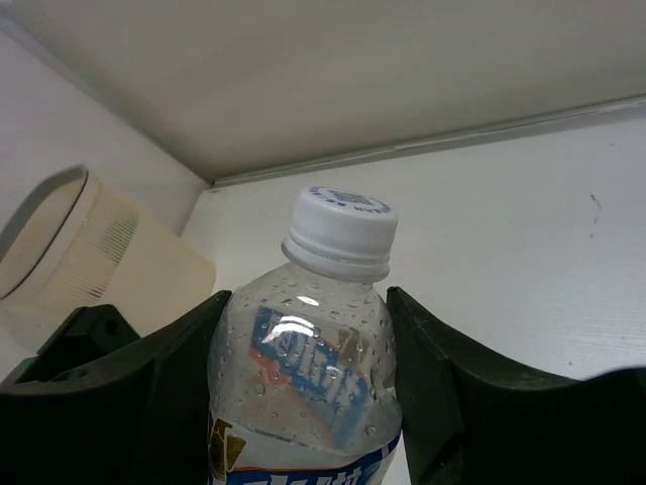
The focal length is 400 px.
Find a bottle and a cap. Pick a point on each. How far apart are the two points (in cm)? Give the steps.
Bottle: pixel (306, 413), depth ≈ 10.2 cm
Cap: pixel (341, 231), depth ≈ 11.5 cm
Offset in the image plane ≈ 4.8 cm
Depth offset = 11.5 − 10.2 = 1.3 cm
Distance = √(offset in the image plane² + depth offset²) = √(4.8² + 1.3²) = 5.0 cm
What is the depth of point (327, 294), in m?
0.12
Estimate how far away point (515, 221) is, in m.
0.52
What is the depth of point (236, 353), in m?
0.11
